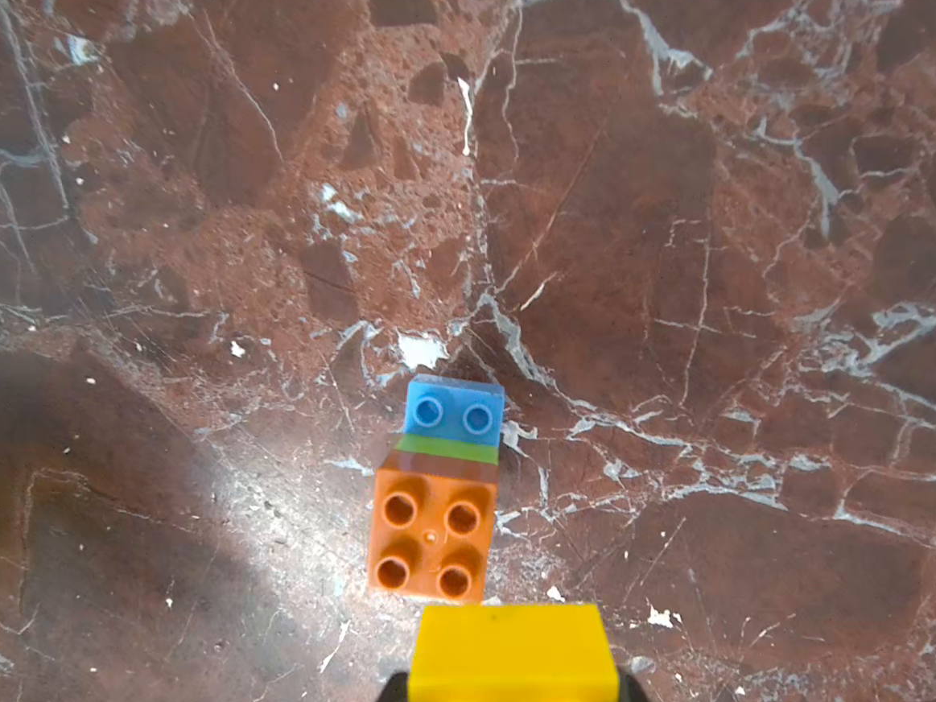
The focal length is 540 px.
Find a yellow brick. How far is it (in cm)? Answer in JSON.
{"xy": [512, 682], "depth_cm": 8.1}
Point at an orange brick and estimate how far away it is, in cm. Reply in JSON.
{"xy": [431, 525], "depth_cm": 14.2}
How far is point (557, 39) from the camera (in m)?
0.21
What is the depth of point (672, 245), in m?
0.23
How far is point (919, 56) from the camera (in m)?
0.22
